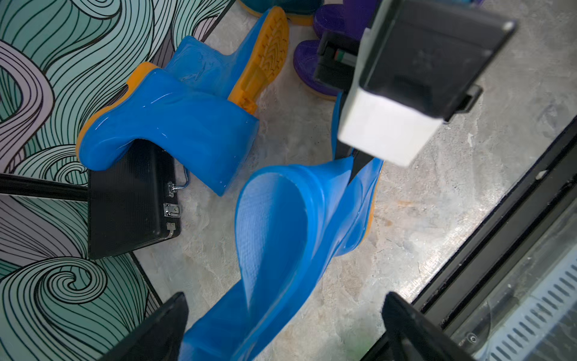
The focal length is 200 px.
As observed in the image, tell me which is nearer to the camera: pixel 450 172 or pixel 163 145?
pixel 450 172

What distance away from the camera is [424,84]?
63 mm

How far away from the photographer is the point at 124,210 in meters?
0.436

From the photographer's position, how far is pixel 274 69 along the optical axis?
1.442 feet

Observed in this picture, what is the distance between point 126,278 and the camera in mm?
473

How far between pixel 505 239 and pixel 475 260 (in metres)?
0.051

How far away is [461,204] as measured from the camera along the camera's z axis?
32.4cm

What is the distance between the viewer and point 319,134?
15.94 inches

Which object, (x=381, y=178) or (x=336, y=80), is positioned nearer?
(x=336, y=80)

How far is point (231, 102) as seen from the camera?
387mm

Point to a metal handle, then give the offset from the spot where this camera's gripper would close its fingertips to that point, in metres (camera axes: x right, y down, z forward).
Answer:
[186, 180], offset (-0.232, -0.059, 0.380)

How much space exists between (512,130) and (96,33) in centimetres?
79.8

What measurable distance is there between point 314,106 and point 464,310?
0.404 m

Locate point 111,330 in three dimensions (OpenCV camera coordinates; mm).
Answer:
(-326, 257, 380)

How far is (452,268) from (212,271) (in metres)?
0.429

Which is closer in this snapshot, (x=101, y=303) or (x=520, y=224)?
(x=520, y=224)

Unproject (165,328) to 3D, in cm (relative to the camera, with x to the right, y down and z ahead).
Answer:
(-4.6, 5.2, 7.7)

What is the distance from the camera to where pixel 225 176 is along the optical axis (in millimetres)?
411
